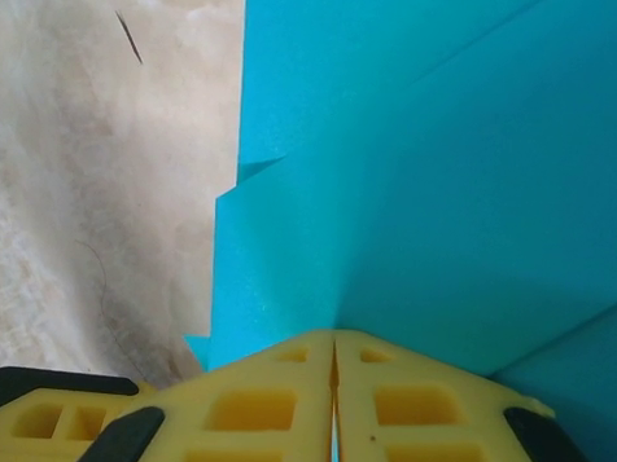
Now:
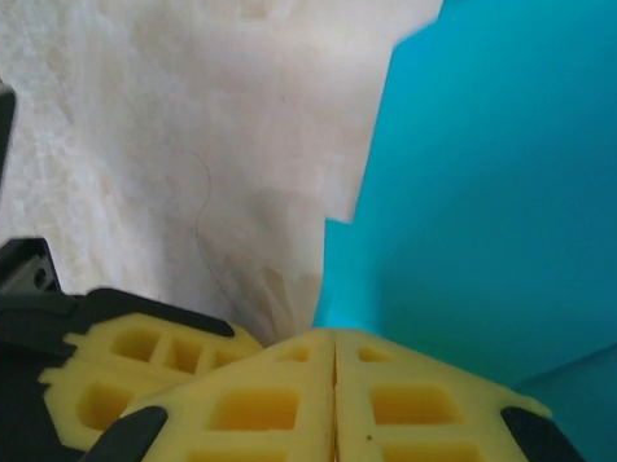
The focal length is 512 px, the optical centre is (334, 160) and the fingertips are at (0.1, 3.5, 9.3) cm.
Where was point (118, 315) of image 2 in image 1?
[18, 395]
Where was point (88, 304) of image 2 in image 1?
out of view
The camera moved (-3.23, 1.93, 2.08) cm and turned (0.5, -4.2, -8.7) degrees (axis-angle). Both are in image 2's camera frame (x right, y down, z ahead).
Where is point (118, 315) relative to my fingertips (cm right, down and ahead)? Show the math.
Match in image 1: (18, 395)
Lens distortion: small
Corrected for the turn = (18, 395) rotated by (-0.5, 4.2, 8.7) degrees = (36, 344)
Shift in x = 36 - 118 = -82 px
Pixels from centre = 36 - 334 = -298 px
Depth = (focal length * move right - pixels from centre * move ahead) / shift = (512 * (-3.23) - (-298) * 2.08) / (-82) = (-1653.76 - (-619.84)) / (-82) = -1033.92 / (-82) = 12.6 cm
Right of the camera = (x - centre x) * depth / focal length = (118 - 334) * 12.6 / 512 = -5.3 cm
Down from the camera = (y - centre y) * depth / focal length = (315 - 160) * 12.6 / 512 = 3.8 cm
Offset = (right, down, depth) - fingertips = (-5.3, 3.8, 12.6) - (0.1, 3.5, 9.3) = (-5.4, 0.3, 3.3) cm
Is that point where the fingertips would close? no
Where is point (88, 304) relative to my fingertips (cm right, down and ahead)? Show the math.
Match in image 1: out of view, so can't triangulate
Estimated depth ≈ 12.8 cm
Right of the camera = (x - centre x) * depth / focal length = (88 - 334) * 12.8 / 512 = -6.2 cm
Down from the camera = (y - centre y) * depth / focal length = (304 - 160) * 12.8 / 512 = 3.6 cm
Offset = (right, down, depth) - fingertips = (-6.2, 3.6, 12.8) - (0.1, 3.5, 9.3) = (-6.3, 0.1, 3.5) cm
Is that point where the fingertips would close? no
